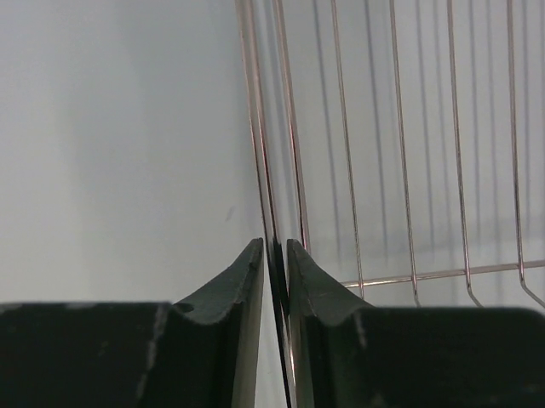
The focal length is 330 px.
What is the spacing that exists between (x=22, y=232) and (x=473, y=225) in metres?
0.305

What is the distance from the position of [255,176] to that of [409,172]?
10.1cm

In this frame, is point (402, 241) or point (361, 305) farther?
point (402, 241)

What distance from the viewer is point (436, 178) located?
220 mm

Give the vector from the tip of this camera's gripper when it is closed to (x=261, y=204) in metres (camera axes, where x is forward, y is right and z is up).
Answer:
(0.071, -0.008, 0.014)

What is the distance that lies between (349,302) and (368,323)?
4.8 centimetres

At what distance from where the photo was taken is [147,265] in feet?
0.735

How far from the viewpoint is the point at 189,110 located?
21.2cm

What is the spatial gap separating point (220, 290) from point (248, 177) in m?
0.134

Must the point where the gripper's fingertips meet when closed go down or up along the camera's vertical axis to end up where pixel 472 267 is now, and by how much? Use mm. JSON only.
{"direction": "down", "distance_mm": 30}

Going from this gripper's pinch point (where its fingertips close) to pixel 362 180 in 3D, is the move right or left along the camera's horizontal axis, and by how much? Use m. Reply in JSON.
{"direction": "right", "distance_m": 0.060}

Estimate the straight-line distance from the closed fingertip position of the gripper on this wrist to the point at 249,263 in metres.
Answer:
0.039

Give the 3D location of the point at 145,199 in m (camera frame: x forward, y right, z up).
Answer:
(0.219, -0.085, 0.001)

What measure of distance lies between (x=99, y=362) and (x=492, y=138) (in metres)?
0.242

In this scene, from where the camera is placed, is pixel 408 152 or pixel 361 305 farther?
pixel 408 152

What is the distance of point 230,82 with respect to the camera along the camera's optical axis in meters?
0.210

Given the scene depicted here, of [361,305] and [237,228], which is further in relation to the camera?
[237,228]

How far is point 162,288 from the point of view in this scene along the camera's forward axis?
22.6 cm

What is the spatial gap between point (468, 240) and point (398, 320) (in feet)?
0.749

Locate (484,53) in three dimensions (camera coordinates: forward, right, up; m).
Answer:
(0.202, 0.128, 0.089)

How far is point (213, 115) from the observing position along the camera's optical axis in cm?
21.2

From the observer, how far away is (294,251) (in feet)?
0.409

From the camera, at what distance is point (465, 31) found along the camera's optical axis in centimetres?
20.1

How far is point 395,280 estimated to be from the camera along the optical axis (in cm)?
23.0

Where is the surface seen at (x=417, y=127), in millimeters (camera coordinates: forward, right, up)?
(213, 92, 46)
